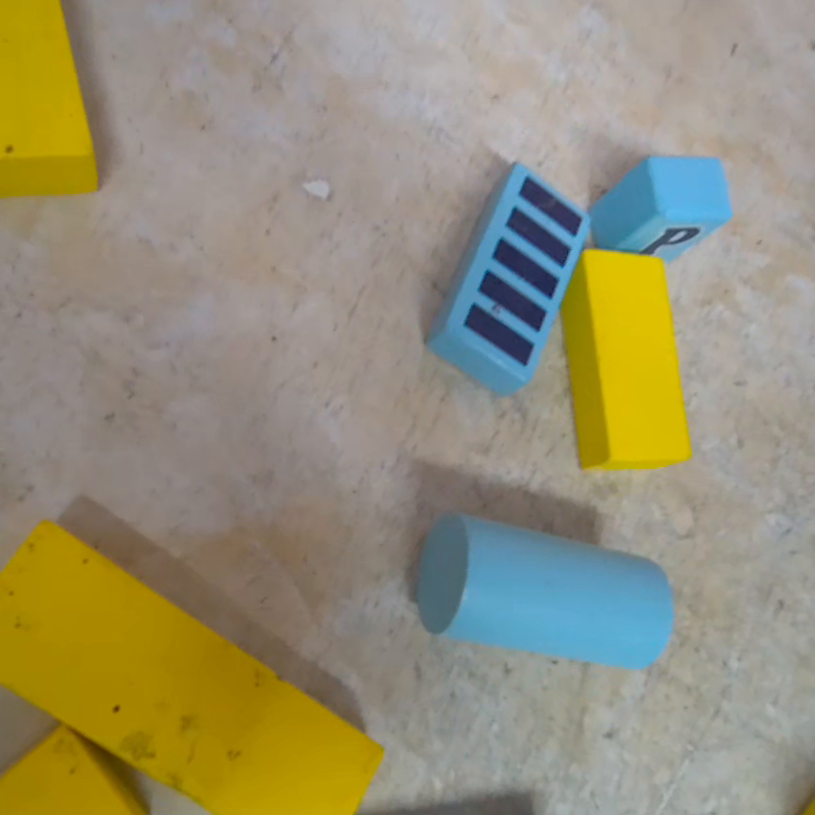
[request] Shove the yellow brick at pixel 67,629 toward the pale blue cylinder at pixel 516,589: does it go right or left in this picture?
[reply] right
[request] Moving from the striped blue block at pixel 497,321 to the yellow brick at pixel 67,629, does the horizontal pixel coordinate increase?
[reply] no
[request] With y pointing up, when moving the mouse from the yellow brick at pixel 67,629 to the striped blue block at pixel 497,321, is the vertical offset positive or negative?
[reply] positive
